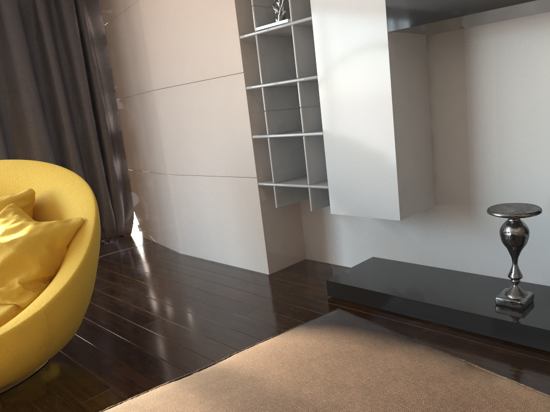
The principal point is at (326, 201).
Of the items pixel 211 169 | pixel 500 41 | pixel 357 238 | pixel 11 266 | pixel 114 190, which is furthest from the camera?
pixel 114 190

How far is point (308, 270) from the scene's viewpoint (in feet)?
11.0

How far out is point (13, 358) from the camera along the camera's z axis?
191 cm

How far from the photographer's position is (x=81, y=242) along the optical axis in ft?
7.32

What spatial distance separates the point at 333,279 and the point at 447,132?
42.5 inches

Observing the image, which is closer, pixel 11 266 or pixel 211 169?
pixel 11 266

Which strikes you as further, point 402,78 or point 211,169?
point 211,169

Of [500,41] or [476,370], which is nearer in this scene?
[476,370]

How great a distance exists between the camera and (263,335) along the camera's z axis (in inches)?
96.2

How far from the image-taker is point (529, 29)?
2254 mm

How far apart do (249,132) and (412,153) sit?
117cm

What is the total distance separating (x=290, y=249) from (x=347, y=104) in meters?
1.33

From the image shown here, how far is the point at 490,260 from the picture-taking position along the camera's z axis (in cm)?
263

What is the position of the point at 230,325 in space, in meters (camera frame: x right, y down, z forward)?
(-0.53, 0.68, 2.59)

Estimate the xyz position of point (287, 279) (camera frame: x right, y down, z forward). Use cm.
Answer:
(-27, 54, 322)

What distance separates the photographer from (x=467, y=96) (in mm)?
2523

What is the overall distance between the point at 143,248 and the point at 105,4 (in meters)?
2.29

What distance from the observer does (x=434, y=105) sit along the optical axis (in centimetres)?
266

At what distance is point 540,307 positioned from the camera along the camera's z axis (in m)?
2.21

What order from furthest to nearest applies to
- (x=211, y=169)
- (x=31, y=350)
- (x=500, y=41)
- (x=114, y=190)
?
(x=114, y=190)
(x=211, y=169)
(x=500, y=41)
(x=31, y=350)

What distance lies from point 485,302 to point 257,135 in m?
1.76

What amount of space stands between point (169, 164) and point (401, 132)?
2231 mm

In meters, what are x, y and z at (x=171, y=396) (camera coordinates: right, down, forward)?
(-0.42, 0.52, 1.26)
